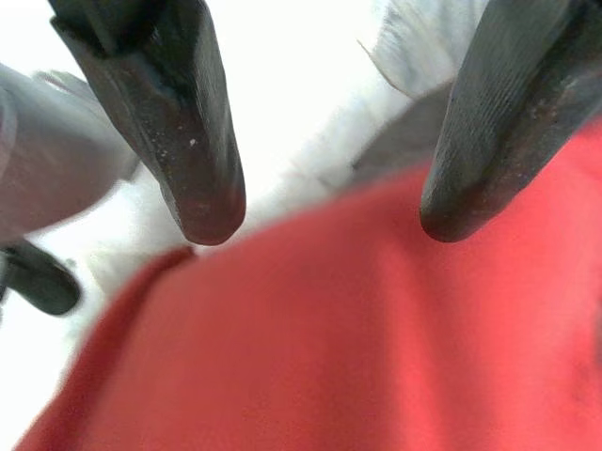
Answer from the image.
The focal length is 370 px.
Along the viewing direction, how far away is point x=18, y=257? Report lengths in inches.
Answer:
20.6 inches
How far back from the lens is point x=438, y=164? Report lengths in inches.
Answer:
3.6 inches
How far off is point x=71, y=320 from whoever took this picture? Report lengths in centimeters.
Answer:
59.2 centimeters
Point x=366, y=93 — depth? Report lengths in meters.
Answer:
0.713 meters
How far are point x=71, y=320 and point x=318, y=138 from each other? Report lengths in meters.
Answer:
0.520 meters
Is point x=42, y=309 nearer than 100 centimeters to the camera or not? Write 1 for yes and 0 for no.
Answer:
1
